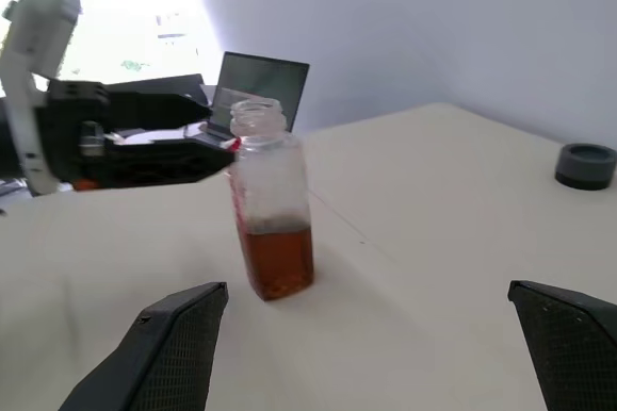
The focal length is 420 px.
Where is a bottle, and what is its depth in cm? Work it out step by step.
Position in the image: (270, 167)
Opposite edges: (261, 99), (279, 297)
Size in the image = sqrt((279 - 261)^2 + (297 - 99)^2) = 199 px
Real size: about 16.4 cm
Distance = focal length * real size / size in the image = 420 * 16.4 / 199 = 34.6 cm
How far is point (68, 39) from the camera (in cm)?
23.8
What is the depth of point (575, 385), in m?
0.076
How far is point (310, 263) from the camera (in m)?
0.378
